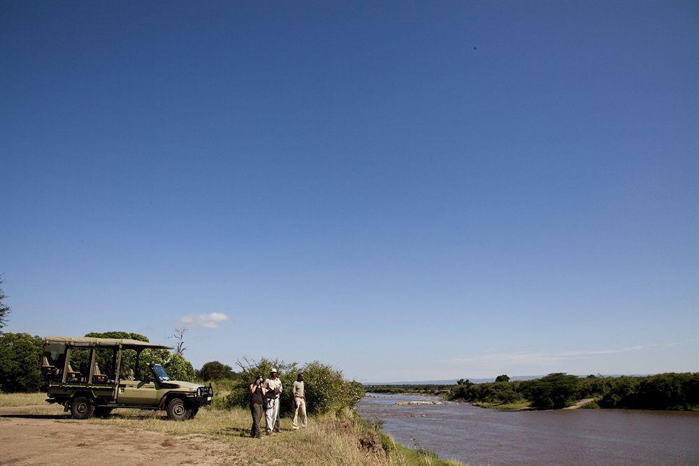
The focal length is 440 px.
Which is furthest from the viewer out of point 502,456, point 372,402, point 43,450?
point 372,402

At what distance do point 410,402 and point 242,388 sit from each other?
41.8m

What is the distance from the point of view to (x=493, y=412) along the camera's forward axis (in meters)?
44.5

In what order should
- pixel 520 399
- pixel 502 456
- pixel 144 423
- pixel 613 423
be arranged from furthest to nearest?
pixel 520 399 → pixel 613 423 → pixel 502 456 → pixel 144 423

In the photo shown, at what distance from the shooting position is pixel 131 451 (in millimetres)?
10906

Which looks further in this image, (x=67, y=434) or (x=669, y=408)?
(x=669, y=408)

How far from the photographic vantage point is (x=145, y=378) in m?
17.0

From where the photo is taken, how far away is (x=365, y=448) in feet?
45.0

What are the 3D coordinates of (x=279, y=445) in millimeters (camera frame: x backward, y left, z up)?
(-12391, 1977, -6041)

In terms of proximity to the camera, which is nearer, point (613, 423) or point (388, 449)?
point (388, 449)

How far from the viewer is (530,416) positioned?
3781cm

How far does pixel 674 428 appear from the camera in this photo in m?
25.5

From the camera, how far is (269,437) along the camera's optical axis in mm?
13961

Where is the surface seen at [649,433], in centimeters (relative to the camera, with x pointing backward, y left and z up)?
(-2412, -1658, -1110)

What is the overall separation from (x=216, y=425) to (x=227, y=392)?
1453 centimetres

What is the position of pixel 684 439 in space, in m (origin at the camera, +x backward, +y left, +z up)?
(-21.75, -16.72, -10.29)

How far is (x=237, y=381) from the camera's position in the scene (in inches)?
1155

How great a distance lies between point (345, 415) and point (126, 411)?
1004 centimetres

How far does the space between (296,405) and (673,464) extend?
14344mm

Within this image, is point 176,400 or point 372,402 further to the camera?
point 372,402

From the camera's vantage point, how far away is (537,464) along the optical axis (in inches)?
661

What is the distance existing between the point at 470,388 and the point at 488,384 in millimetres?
3560

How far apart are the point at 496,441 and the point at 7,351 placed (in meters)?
38.0
